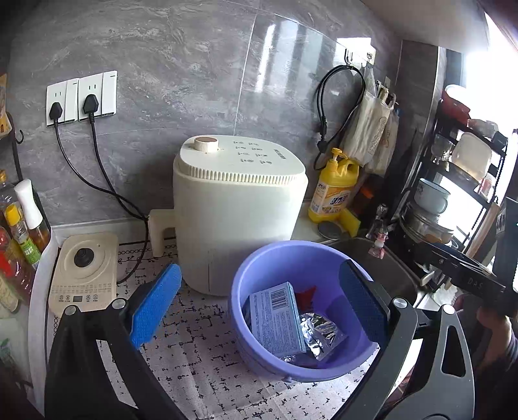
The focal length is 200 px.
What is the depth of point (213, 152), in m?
0.28
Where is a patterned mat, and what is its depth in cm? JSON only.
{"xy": [207, 362], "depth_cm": 23.9}
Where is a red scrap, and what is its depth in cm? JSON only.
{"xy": [306, 296], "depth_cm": 29.9}
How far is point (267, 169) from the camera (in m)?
0.25
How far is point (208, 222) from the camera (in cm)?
25.2
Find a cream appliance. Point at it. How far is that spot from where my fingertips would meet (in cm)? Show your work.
Where the fingertips would meet: pixel (258, 258), depth ≈ 13.1 cm
Cream appliance: pixel (240, 207), depth ≈ 24.5 cm
Ahead = object depth - fingertip depth = 24.5 - 13.1 = 11.4 cm
Right of the fingertips ≈ -2.3 cm
Down from the fingertips ≈ -3.5 cm
Distance = √(ahead² + right² + down²) = √(11.4² + (-2.3)² + (-3.5)²) = 12.1 cm
